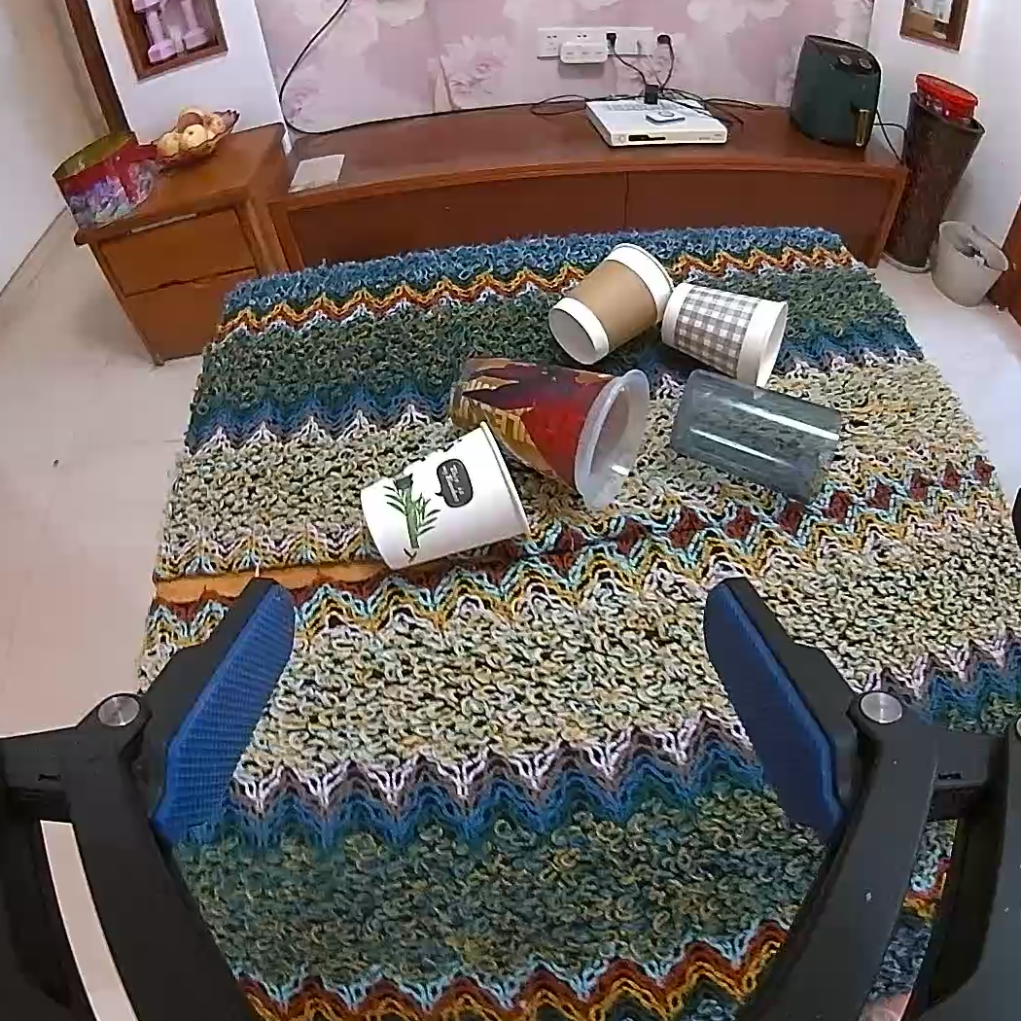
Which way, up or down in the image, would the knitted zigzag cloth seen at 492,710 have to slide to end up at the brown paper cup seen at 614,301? up
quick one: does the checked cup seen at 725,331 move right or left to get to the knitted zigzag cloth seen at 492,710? left
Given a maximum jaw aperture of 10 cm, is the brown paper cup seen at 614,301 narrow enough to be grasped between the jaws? yes
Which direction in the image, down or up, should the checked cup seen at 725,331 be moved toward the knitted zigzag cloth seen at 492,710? down
